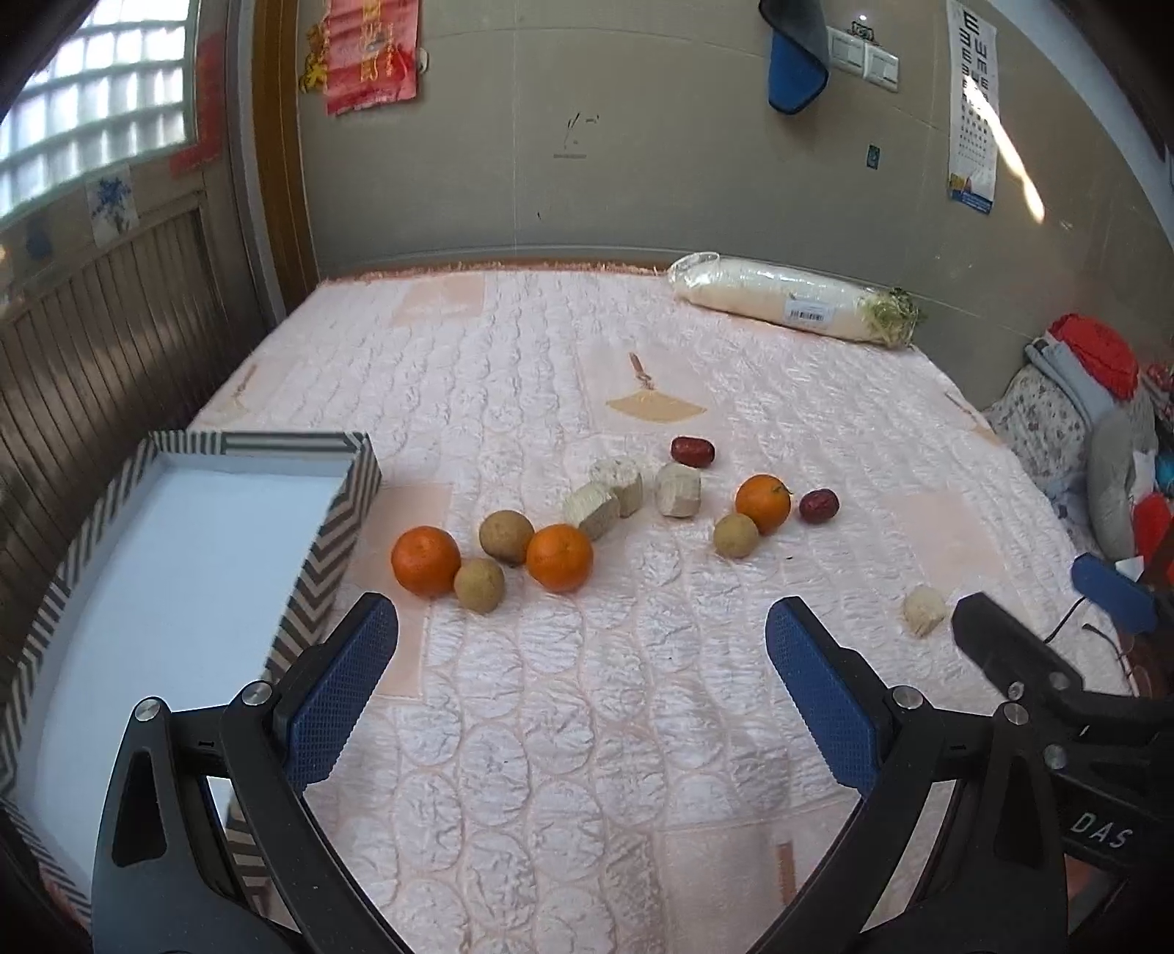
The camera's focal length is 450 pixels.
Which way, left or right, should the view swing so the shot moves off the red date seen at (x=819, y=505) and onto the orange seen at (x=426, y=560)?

left

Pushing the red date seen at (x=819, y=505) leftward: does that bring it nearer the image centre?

yes

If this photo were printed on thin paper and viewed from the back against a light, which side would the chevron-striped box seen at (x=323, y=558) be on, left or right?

right

